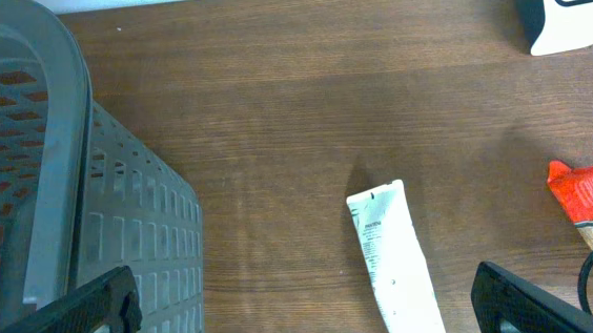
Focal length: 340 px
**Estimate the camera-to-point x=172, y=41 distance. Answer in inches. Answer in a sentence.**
From where the picture was taken, point x=172, y=41 is about 19.9 in away.

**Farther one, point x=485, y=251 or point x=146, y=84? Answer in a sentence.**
Of point x=485, y=251 and point x=146, y=84, the more remote from the camera is point x=146, y=84.

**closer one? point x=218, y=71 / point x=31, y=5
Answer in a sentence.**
Between point x=31, y=5 and point x=218, y=71, the nearer to the camera turns out to be point x=31, y=5.

